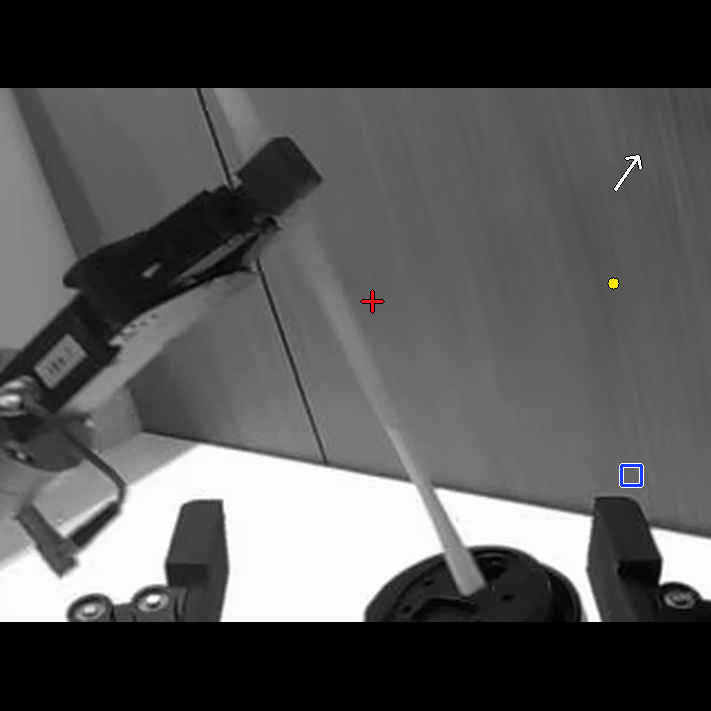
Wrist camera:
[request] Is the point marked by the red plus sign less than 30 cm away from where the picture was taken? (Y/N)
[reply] N
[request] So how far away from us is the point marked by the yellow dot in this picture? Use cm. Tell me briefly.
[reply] 46.6 cm.
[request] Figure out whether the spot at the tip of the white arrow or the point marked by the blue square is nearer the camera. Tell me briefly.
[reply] The spot at the tip of the white arrow, I think.
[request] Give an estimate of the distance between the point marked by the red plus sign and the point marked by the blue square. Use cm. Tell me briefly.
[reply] They're about 21.3 cm apart.
